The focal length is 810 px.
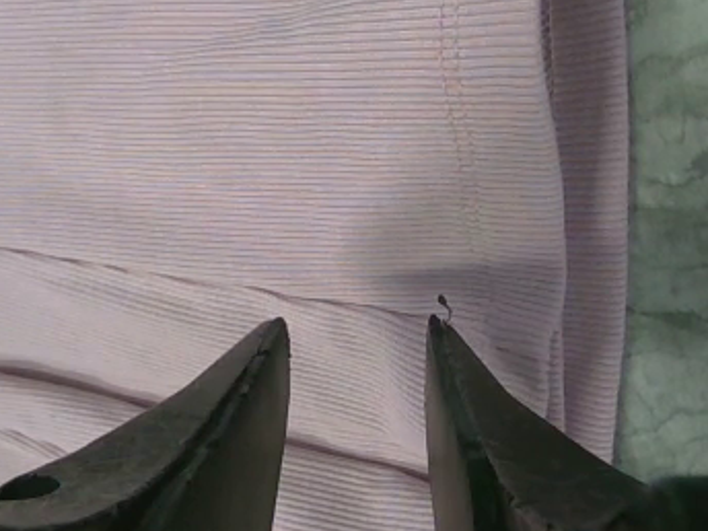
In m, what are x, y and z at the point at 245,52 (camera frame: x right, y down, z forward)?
(-0.022, -0.043, 0.163)

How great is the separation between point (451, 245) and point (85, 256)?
0.10m

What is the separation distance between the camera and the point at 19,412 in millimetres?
229

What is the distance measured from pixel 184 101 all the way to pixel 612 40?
0.09m

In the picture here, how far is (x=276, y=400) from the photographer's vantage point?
0.457ft

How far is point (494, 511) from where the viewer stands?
0.07 meters

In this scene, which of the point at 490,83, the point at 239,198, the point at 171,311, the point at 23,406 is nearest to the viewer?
the point at 490,83

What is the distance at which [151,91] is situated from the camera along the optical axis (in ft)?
0.58

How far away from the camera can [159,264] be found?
19.5cm

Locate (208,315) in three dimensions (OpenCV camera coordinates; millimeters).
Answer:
(-34, 12, 193)

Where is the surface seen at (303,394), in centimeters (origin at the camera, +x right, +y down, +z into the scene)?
(-1.1, 2.9, 18.6)

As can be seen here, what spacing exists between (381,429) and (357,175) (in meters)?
0.06

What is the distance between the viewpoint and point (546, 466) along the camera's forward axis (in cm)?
8.3

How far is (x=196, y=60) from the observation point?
0.17 metres

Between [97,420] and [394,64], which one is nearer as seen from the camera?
[394,64]

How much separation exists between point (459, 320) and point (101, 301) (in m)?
0.10

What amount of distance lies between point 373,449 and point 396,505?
1.4 cm

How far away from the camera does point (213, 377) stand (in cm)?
11.5

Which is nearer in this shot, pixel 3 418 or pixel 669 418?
pixel 669 418

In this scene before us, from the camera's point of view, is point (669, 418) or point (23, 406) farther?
point (23, 406)

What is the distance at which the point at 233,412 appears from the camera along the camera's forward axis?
0.10 m

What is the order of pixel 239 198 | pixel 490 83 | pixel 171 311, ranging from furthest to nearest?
pixel 171 311 → pixel 239 198 → pixel 490 83

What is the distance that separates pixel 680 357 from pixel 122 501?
0.12m
